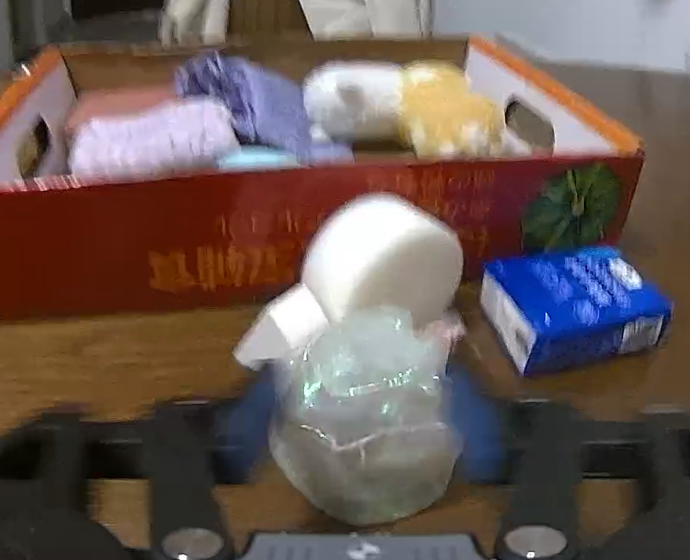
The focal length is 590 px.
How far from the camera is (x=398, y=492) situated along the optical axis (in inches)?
6.46

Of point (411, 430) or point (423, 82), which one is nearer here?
point (411, 430)

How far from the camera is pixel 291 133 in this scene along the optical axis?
37.3 centimetres

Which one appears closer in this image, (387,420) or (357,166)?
(387,420)

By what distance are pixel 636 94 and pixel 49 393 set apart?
0.65 m

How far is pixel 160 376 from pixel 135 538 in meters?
0.08

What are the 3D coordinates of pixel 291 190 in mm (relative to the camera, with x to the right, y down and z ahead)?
(-21, -36, 232)

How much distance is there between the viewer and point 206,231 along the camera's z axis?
235 millimetres

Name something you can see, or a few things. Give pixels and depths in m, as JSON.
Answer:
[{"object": "blue tissue pack", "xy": [578, 306], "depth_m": 0.233}, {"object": "white round sponge", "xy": [389, 255], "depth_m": 0.212}, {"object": "red cardboard box", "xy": [212, 239], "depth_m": 0.239}]

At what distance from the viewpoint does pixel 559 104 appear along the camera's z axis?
1.092 ft

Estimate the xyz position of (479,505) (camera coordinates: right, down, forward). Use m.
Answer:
(0.045, 0.077, 0.185)

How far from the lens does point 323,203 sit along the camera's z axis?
0.24m

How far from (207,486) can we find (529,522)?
0.141 ft

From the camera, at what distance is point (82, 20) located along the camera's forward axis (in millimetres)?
4041

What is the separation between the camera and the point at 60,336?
0.790 feet

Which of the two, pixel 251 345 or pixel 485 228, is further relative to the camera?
pixel 485 228

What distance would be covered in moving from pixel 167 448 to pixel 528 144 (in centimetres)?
34.0

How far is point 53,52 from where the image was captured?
357 mm
